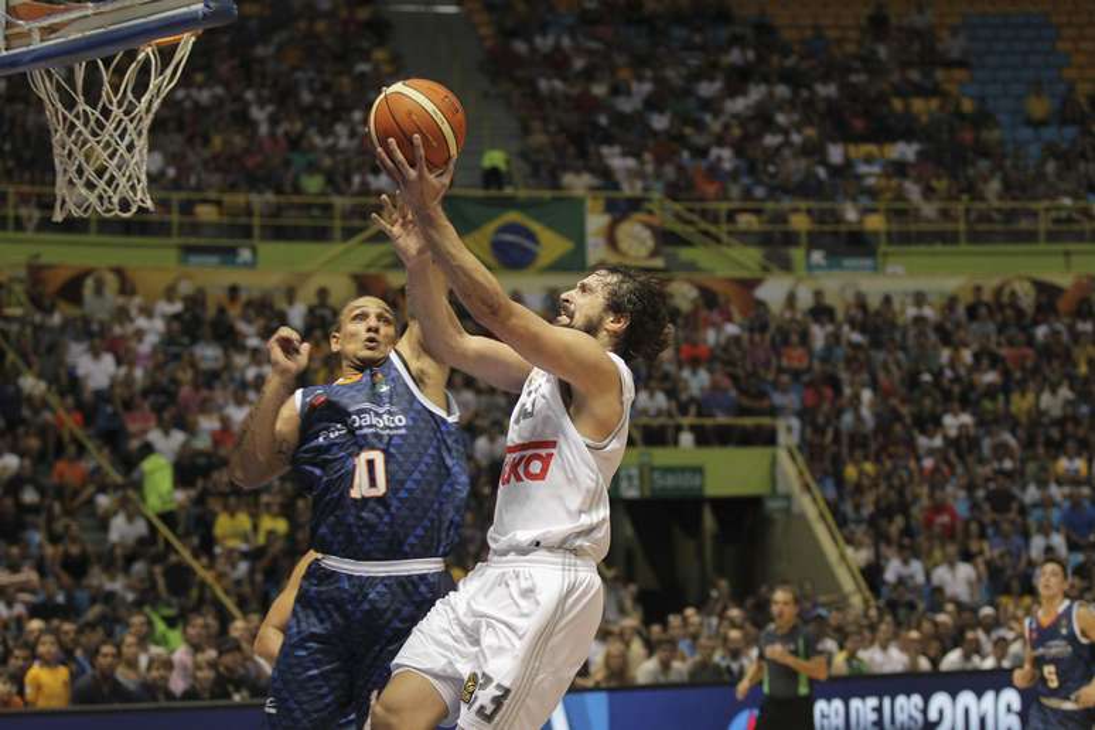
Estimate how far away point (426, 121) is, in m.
5.28
